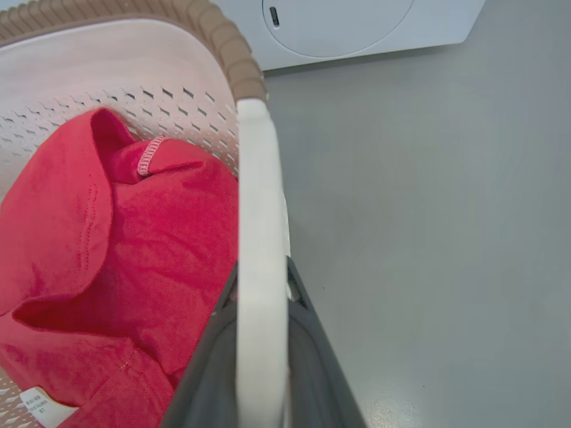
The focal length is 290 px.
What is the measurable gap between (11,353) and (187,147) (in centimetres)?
15.1

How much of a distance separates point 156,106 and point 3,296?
0.140m

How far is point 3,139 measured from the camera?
0.173 metres

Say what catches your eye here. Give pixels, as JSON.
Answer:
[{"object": "white washing machine", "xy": [354, 29]}]

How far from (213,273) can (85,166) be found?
3.79 inches

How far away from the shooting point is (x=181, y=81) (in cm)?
13.9

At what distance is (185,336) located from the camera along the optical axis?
0.155 metres

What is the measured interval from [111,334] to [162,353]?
34 millimetres

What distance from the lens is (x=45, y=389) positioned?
0.145 m

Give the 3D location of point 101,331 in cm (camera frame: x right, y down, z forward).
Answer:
(-10.7, 6.9, 15.9)

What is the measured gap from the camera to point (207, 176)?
0.538 ft

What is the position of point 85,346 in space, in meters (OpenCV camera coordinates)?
(-0.109, 0.073, 0.147)

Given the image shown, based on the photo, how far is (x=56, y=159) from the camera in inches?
6.30

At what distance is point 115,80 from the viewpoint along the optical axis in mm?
145

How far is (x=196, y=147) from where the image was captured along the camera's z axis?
6.68 inches
